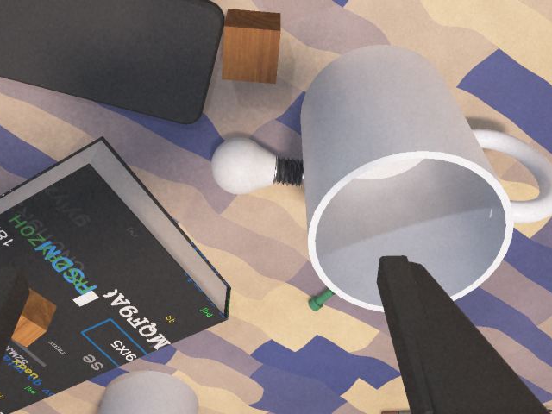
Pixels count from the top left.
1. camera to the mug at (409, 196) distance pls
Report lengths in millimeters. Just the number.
347
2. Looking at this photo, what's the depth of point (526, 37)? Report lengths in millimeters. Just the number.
324
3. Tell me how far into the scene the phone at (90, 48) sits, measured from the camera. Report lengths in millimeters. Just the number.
320
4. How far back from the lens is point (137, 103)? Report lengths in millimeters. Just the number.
338
